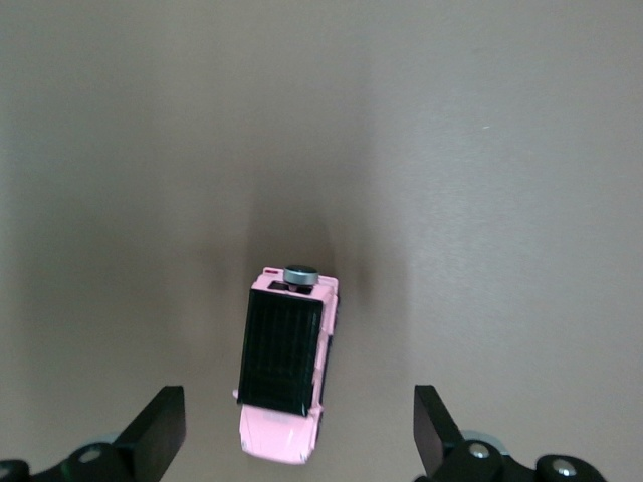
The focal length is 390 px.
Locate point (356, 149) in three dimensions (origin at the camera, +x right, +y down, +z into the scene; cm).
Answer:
(2.1, -6.4, 25.9)

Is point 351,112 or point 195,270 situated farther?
point 195,270

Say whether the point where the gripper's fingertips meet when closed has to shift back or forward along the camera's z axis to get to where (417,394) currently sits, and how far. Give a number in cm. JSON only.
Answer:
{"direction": "back", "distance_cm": 2.1}

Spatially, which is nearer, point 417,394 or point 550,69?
point 417,394

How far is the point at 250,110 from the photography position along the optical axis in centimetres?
26.5

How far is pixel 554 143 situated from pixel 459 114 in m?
0.061

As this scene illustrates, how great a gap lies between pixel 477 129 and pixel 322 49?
0.114 metres

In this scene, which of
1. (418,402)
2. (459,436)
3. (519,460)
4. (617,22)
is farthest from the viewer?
(519,460)

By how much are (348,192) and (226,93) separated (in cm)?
10.7

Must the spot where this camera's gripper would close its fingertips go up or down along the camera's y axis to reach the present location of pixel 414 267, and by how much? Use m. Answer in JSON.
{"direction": "up", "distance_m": 0.047}

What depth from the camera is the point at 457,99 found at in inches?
9.76

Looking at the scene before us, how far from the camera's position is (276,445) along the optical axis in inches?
9.58

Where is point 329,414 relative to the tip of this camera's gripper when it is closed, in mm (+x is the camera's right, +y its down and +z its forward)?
(13, 59, 115)

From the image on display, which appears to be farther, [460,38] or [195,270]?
[195,270]

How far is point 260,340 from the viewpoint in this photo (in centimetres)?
22.4

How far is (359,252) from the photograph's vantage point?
26.5 centimetres

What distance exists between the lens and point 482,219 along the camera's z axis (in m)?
0.253

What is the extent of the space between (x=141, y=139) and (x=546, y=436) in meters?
0.348

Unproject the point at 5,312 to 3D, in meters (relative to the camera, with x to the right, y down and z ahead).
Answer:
(-0.251, 0.053, 0.304)

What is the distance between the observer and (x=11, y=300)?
0.302 m

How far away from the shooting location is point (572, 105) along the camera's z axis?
24.0cm

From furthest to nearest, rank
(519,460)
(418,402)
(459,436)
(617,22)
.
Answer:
1. (519,460)
2. (617,22)
3. (418,402)
4. (459,436)

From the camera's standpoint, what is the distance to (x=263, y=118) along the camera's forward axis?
0.264m

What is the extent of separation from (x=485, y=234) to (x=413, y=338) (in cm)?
8.5

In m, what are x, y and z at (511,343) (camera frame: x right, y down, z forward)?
(0.125, 0.066, 0.258)

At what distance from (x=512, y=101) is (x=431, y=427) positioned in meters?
0.210

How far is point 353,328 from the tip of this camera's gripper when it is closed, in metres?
0.111
